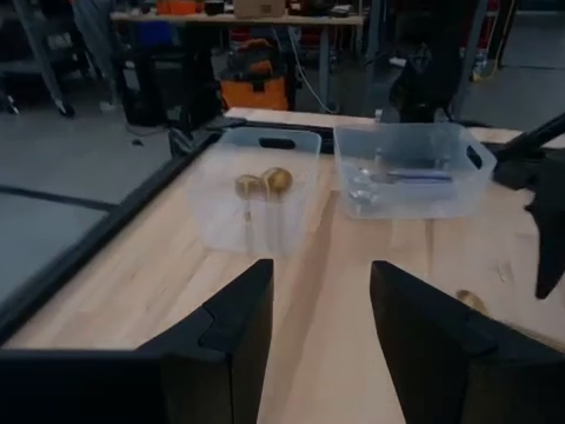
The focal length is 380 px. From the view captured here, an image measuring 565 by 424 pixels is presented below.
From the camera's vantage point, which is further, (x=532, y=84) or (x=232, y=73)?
(x=532, y=84)

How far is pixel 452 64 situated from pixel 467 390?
56.2 centimetres

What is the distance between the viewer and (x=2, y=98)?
333.2 cm

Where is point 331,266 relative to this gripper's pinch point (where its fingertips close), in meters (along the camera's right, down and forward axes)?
(0.043, 0.043, 0.327)

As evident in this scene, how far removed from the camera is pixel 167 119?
9.702 ft

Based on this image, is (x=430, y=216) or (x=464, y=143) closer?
(x=430, y=216)

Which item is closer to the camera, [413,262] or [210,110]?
[413,262]

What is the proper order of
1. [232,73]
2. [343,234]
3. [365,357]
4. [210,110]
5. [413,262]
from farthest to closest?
[210,110] → [232,73] → [343,234] → [413,262] → [365,357]

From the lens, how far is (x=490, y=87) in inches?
137.47

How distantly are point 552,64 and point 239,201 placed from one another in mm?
4718

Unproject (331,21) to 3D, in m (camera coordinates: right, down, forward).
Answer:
(0.311, -1.207, 2.413)

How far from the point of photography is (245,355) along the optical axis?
6.9cm

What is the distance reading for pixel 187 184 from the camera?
586 mm

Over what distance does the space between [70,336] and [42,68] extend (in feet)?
11.463

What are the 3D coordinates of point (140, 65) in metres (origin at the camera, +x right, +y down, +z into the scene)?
(-1.029, -1.064, 2.798)

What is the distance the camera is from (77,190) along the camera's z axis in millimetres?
2264

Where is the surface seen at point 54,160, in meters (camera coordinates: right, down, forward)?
(-1.532, -0.344, 2.599)

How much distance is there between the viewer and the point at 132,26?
10.044 feet

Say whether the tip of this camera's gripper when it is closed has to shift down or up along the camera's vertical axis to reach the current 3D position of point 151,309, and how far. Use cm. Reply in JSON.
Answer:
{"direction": "down", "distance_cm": 8.0}

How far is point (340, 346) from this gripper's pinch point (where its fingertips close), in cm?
26.3

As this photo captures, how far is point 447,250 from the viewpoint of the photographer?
451mm

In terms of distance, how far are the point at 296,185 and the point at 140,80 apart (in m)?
2.664

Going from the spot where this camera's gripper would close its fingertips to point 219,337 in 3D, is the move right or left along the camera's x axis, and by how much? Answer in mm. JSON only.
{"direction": "left", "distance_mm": 24}

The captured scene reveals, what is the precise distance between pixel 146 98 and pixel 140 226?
2678mm

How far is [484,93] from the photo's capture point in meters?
3.352

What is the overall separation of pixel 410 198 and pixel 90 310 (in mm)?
399

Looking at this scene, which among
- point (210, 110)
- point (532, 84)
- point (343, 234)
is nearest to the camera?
point (343, 234)
